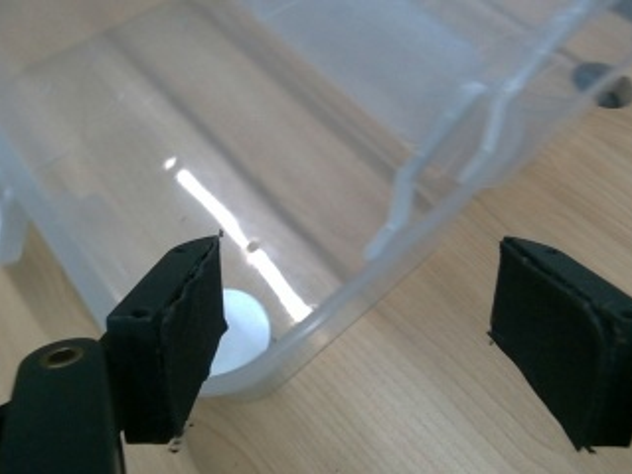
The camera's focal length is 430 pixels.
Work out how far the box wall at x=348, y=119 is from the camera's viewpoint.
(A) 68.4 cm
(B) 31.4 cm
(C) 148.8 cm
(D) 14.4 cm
B
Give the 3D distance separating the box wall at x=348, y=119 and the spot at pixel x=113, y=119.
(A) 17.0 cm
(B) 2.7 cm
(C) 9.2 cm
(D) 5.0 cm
A
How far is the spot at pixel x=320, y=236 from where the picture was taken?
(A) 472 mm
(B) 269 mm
B
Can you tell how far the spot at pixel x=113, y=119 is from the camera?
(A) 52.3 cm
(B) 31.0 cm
B
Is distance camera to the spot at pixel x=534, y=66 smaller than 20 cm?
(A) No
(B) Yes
A
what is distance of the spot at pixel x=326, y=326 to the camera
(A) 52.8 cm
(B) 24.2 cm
B
